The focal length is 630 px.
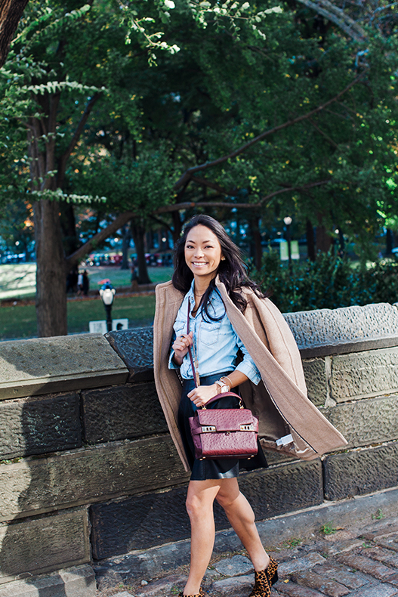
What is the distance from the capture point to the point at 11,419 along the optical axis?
3317 millimetres

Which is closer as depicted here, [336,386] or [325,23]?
[336,386]

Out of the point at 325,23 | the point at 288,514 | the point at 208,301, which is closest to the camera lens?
the point at 208,301

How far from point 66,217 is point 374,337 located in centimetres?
2973

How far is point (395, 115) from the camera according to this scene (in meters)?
13.4

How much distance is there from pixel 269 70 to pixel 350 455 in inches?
424

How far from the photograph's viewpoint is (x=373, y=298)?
6.98 metres

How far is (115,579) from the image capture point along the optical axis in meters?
3.52

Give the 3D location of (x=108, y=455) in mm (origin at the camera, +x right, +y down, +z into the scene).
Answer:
(-518, 896, 3567)

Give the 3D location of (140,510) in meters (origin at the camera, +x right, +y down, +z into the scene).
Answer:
(-0.35, 1.26, 3.71)

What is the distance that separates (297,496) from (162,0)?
174 inches

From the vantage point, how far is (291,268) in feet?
24.2

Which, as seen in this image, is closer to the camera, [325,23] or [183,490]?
[183,490]

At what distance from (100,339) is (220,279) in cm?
92

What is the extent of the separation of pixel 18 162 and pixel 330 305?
5.40m

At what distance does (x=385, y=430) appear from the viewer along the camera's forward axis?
181 inches

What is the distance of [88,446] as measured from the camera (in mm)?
3539

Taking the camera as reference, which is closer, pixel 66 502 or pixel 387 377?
pixel 66 502

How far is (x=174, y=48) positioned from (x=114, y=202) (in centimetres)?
761

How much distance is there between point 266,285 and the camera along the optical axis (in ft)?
23.1

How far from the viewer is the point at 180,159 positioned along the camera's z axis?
83.3ft

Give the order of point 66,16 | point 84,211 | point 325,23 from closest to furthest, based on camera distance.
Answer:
1. point 66,16
2. point 325,23
3. point 84,211

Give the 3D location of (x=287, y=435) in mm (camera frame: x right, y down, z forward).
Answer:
(470, 729, 3306)
